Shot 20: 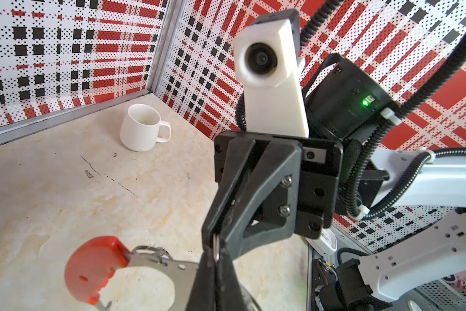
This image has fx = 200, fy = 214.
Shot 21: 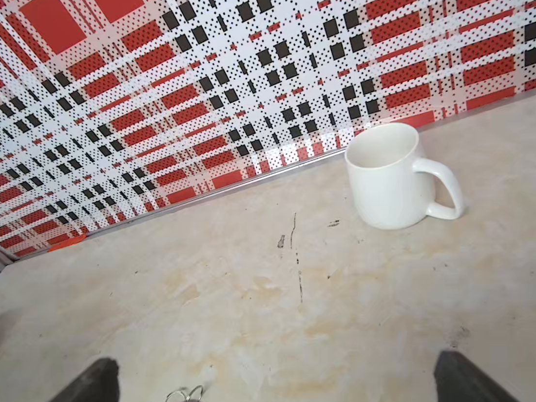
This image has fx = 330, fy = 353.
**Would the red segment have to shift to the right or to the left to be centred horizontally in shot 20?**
left

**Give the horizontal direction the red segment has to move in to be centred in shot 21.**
right

